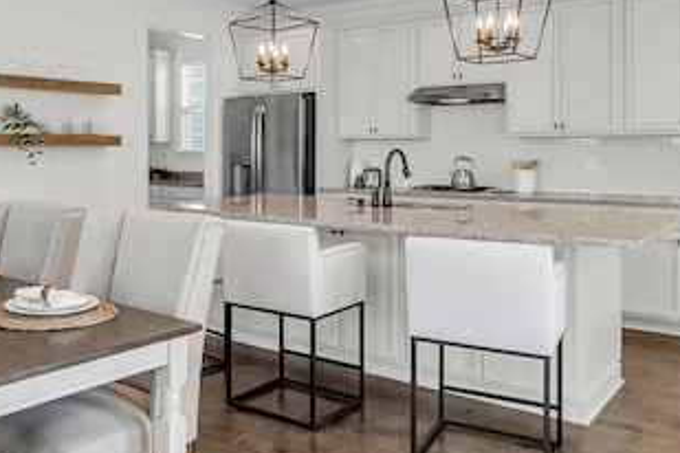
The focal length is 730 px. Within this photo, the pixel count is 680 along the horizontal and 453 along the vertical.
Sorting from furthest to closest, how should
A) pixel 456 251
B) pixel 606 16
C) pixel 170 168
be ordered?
pixel 170 168 → pixel 606 16 → pixel 456 251

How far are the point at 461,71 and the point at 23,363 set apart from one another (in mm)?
5097

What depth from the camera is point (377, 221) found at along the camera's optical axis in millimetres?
3464

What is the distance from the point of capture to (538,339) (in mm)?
2773

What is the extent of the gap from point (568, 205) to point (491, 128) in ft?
3.75

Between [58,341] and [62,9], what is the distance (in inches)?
157

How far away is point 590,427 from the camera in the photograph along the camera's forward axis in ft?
11.1

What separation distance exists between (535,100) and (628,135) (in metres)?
0.68

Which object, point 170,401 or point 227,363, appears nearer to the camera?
point 170,401

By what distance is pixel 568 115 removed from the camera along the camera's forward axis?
5.69m

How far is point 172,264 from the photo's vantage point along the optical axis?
2.23 metres

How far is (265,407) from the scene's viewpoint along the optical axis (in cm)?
340

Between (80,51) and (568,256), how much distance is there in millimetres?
3640

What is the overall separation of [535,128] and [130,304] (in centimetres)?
423

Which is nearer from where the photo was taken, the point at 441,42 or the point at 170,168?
the point at 441,42

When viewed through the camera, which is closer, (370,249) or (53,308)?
(53,308)

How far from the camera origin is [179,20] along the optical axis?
5.91 meters

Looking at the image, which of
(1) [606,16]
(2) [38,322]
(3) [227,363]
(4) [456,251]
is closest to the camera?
(2) [38,322]

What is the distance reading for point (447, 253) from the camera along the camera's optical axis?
9.34 ft

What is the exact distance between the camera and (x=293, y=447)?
298 centimetres

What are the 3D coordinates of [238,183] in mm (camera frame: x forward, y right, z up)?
(6570, -936, 392)

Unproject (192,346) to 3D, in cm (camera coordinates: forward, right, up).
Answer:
(213, -44, -35)

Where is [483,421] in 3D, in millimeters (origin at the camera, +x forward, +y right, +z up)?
(3397, 604, -852)
